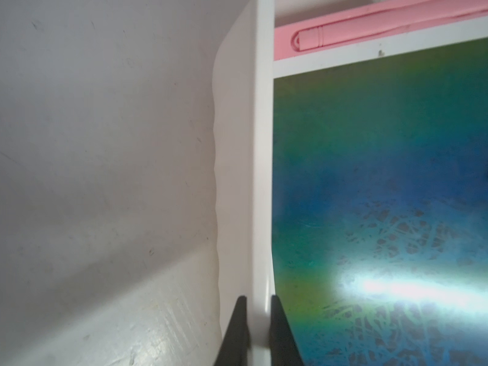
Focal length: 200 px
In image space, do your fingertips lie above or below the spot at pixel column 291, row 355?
Above
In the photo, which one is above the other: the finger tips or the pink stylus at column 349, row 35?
The pink stylus at column 349, row 35
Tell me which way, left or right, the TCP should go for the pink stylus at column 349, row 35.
Right
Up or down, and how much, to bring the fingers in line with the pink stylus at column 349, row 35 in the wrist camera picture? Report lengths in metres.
0.108m up
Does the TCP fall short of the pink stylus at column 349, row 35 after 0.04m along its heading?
Yes
